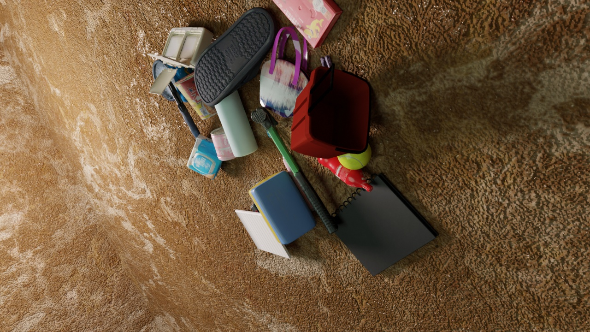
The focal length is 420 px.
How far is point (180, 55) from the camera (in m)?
0.956
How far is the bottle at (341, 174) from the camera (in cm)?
85.9
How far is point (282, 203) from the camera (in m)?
1.014
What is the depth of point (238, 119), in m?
1.010
